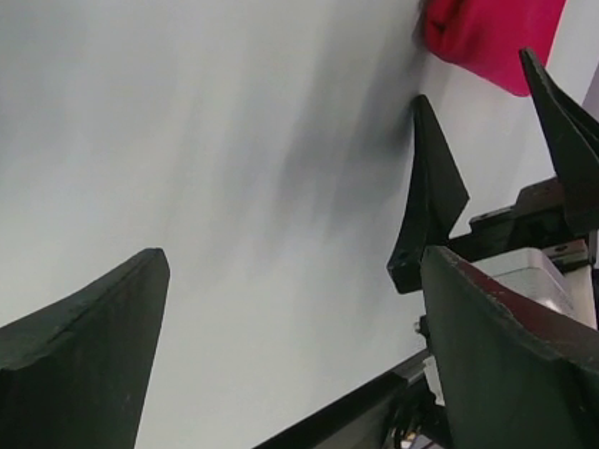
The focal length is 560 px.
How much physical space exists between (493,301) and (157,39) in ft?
0.435

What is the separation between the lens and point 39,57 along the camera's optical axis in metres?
0.150

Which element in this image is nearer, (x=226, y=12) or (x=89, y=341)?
(x=89, y=341)

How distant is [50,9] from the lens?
0.482 ft

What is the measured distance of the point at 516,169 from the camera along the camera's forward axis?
24.17 inches

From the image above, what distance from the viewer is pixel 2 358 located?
78mm

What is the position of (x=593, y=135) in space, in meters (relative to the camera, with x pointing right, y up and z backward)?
(0.153, 0.046, -0.286)

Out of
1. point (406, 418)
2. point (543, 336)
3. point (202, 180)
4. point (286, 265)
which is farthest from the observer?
point (406, 418)

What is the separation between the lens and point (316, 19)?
0.780 feet

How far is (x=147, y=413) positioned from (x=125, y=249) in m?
0.093

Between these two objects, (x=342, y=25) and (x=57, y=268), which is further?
(x=342, y=25)

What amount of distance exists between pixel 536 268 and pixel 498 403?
0.140 metres

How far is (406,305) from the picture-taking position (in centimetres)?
49.4

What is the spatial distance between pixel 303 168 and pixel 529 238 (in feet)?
0.391

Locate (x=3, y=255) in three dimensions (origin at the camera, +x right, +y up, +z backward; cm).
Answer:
(-8.9, -0.9, -16.7)

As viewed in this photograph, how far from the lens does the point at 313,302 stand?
34.5cm

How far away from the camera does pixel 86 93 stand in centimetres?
16.6

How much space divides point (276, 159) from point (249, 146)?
0.074ft

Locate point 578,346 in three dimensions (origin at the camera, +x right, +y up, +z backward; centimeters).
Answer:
(4.1, -1.8, -8.4)

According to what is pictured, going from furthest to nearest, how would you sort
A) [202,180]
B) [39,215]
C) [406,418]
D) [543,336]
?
[406,418] → [202,180] → [39,215] → [543,336]

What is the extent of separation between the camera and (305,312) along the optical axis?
34.2 cm

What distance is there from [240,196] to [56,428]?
0.546ft

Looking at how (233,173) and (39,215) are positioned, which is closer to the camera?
(39,215)
